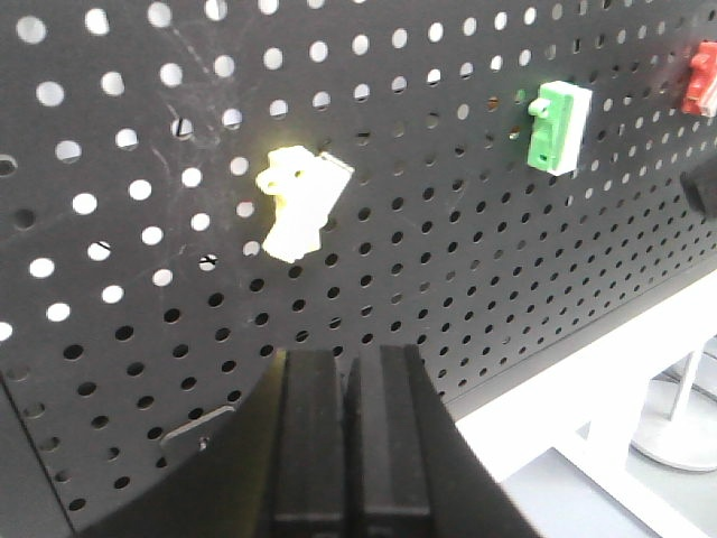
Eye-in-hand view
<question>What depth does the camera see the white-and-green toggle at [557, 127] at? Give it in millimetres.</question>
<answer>237</answer>
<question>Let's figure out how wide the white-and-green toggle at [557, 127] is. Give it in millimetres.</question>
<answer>21</answer>
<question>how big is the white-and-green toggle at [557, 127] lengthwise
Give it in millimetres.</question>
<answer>38</answer>
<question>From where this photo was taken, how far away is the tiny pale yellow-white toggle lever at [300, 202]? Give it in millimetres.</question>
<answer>186</answer>
